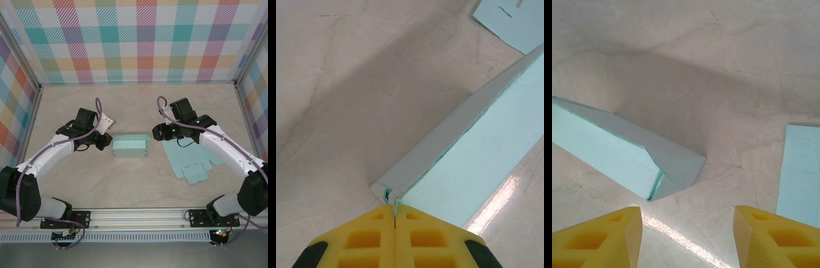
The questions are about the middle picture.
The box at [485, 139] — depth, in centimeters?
12.8 cm
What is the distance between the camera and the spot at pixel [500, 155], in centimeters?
13.0 cm
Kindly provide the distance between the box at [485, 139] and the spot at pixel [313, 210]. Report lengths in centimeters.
16.3 cm
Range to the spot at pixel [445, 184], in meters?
0.117 m
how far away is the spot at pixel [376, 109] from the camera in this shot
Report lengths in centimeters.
22.8 cm
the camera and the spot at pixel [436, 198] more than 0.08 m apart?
Yes
